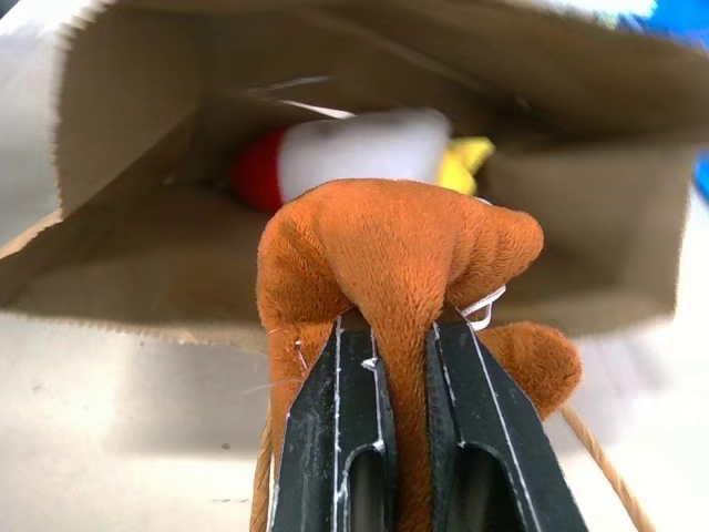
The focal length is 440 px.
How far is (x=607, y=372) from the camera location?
230 millimetres

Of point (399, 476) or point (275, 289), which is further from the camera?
point (275, 289)

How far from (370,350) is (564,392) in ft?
0.16

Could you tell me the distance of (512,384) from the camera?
2.56 inches

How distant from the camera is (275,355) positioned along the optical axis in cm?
10.3

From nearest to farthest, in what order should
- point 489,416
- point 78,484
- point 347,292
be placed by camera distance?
point 489,416 < point 347,292 < point 78,484

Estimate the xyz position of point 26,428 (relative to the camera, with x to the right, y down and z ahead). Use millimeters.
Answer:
(-125, 63, 166)

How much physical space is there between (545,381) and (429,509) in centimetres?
4.1

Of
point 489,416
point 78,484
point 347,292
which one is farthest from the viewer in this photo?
point 78,484

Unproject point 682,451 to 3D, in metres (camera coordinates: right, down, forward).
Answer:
(0.164, 0.091, 0.212)

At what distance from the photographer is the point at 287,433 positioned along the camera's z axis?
62 mm

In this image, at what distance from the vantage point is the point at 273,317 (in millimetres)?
108

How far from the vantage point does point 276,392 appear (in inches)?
3.84

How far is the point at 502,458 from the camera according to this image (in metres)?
0.06

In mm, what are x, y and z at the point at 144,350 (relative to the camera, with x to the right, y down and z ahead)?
(-89, 37, 189)

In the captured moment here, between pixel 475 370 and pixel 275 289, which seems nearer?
pixel 475 370

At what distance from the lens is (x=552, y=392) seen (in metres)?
0.09

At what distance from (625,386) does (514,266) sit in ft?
0.57

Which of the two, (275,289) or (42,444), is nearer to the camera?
(275,289)

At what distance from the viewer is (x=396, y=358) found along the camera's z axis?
7.2cm

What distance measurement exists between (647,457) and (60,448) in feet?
0.84

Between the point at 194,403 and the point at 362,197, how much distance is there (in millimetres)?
134

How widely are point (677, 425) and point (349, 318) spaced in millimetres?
228
